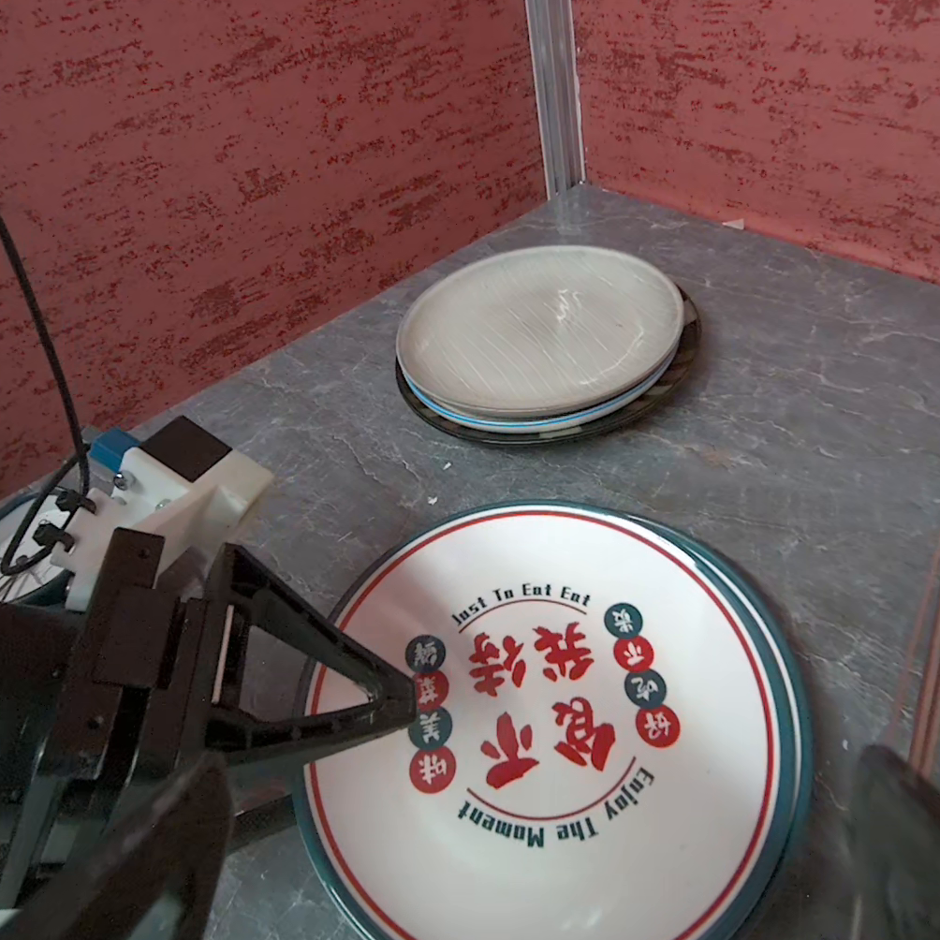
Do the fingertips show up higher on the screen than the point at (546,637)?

no

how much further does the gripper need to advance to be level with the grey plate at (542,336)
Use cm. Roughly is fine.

38

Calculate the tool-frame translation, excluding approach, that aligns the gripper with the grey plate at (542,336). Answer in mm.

right by 15; down by 63

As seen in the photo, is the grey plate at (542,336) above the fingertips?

yes

